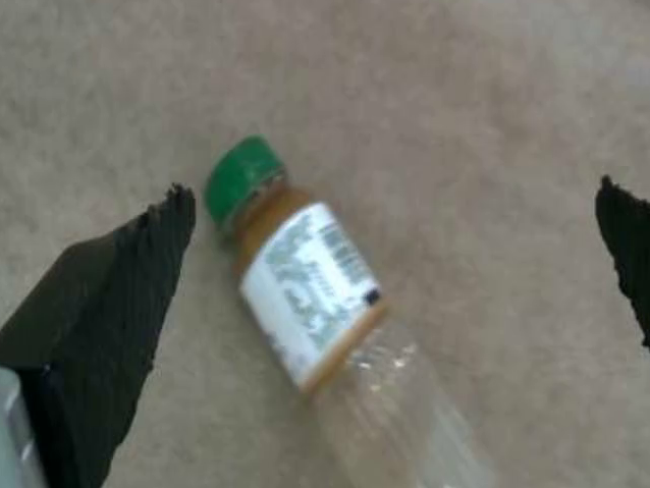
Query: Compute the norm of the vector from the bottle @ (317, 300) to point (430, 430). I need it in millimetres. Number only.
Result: 82
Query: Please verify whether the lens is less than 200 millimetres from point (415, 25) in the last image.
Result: No
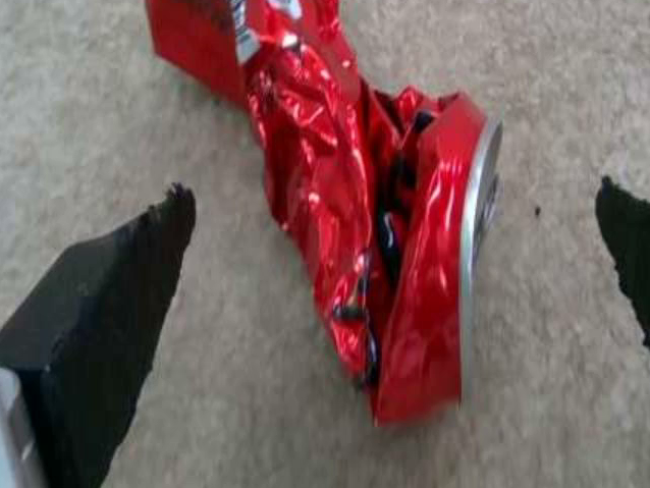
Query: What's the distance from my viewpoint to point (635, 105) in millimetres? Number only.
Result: 161
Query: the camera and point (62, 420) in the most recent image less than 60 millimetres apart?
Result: No
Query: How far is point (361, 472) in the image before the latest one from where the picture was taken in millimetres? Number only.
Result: 236
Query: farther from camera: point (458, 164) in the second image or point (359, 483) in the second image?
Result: point (359, 483) in the second image
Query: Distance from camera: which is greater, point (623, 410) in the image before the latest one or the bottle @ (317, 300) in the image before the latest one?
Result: point (623, 410) in the image before the latest one
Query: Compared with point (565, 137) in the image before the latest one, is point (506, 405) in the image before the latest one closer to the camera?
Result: Yes
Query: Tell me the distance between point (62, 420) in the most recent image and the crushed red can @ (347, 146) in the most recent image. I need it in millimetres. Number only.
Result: 74
